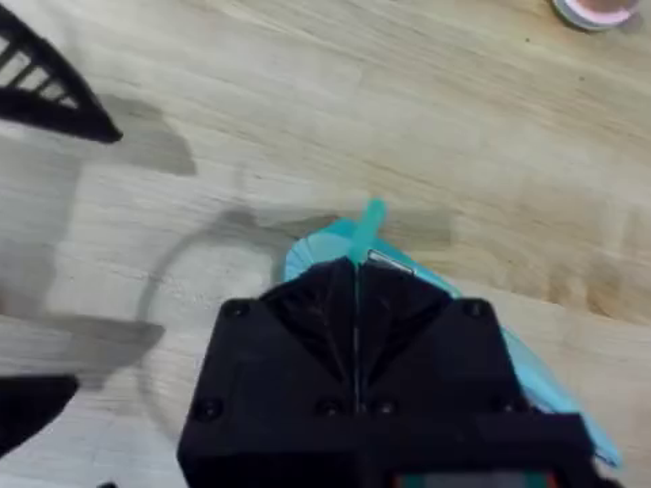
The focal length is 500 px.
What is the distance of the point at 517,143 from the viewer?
367 mm

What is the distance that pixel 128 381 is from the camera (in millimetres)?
322

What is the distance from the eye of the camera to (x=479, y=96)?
14.32 inches

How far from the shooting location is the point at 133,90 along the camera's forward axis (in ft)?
1.083

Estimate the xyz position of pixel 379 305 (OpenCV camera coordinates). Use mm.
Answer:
(19, 21, 171)

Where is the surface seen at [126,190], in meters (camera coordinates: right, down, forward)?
(-0.128, -0.035, 0.327)

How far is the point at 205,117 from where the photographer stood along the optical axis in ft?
1.101

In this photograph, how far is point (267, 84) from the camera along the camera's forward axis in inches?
13.48

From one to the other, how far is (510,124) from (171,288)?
0.270 m

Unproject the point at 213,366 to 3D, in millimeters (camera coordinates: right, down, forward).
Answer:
(-32, 35, 145)

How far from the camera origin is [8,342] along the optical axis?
0.314 metres

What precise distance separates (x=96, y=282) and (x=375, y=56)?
0.243m

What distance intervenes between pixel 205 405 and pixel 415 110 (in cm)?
28.2

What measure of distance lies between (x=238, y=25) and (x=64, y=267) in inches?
7.71

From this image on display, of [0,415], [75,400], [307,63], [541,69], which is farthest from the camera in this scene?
[541,69]

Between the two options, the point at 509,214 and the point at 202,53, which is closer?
the point at 202,53

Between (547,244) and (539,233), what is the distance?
1.1cm

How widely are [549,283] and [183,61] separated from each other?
0.306 m

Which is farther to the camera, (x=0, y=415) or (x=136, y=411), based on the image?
(x=136, y=411)

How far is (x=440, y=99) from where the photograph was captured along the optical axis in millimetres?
359

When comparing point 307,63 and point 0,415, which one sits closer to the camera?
point 0,415

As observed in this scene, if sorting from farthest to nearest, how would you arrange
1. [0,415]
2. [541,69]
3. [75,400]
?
[541,69] → [75,400] → [0,415]

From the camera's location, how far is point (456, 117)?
36.1 cm
